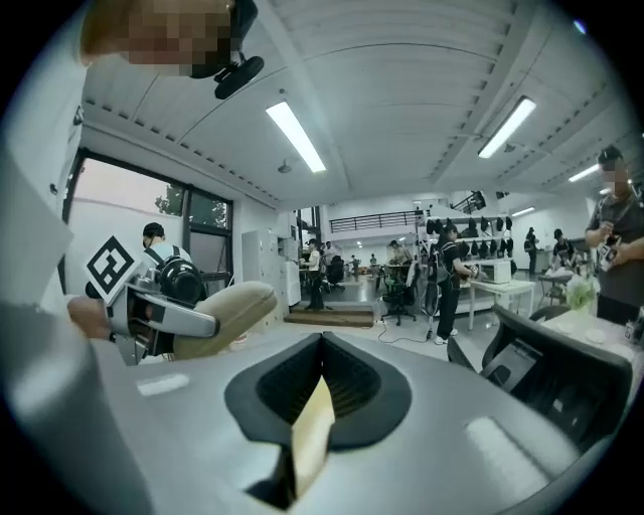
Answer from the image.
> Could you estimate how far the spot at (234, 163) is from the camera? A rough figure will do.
2.08m
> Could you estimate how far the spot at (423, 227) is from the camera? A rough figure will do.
2.66m
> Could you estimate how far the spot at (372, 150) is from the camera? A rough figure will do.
2.09m
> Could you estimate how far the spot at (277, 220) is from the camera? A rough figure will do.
3.90m
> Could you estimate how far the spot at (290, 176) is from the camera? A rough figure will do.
2.73m
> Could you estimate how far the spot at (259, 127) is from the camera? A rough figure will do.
1.48m
